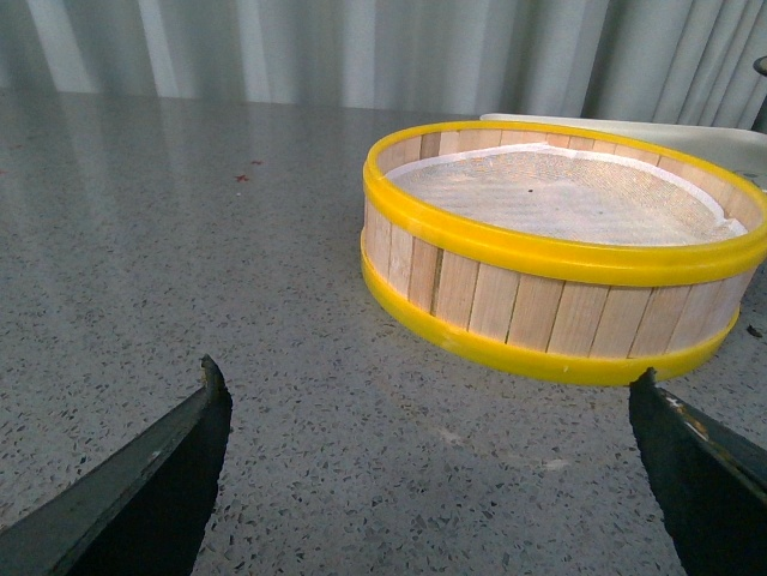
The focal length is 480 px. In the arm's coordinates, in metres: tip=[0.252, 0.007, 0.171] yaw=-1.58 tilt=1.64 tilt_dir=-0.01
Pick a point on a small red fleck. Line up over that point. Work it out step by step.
Small red fleck: pixel (241, 178)
Going straight down, the gripper lands: below the picture
Error right in the picture ≈ -0.135 m
Error up in the picture ≈ 0.350 m
Picture right, in the arm's axes = (cos(yaw), sin(yaw)) = (cos(-1.58), sin(-1.58)) = (-0.009, -1.000)
Picture up, in the arm's axes = (-sin(yaw), cos(yaw)) = (1.000, -0.009)
Move = error right × picture right + error up × picture up = -0.135 × (-0.009, -1.000) + 0.350 × (1.000, -0.009) = (0.351, 0.132) m
Goal = tip + move = (0.252, 0.007) + (0.351, 0.132) = (0.603, 0.139) m
Length of the move = √(0.351² + 0.132²) = 0.375 m
Lined up before the move (within 0.02 m)? 0.375 ≥ 0.02, so no
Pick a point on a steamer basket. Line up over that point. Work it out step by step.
Steamer basket: pixel (562, 299)
Going straight down, the gripper lands: below the picture
Error right in the picture ≈ 0.065 m
Error up in the picture ≈ 0.093 m
Picture right, in the arm's axes = (cos(yaw), sin(yaw)) = (cos(-1.58), sin(-1.58)) = (-0.009, -1.000)
Picture up, in the arm's axes = (-sin(yaw), cos(yaw)) = (1.000, -0.009)
Move = error right × picture right + error up × picture up = 0.065 × (-0.009, -1.000) + 0.093 × (1.000, -0.009) = (0.092, -0.066) m
Goal = tip + move = (0.252, 0.007) + (0.092, -0.066) = (0.344, -0.059) m
Length of the move = √(0.092² + (-0.066)²) = 0.113 m
Lined up before the move (within 0.02 m)? 0.113 ≥ 0.02, so no
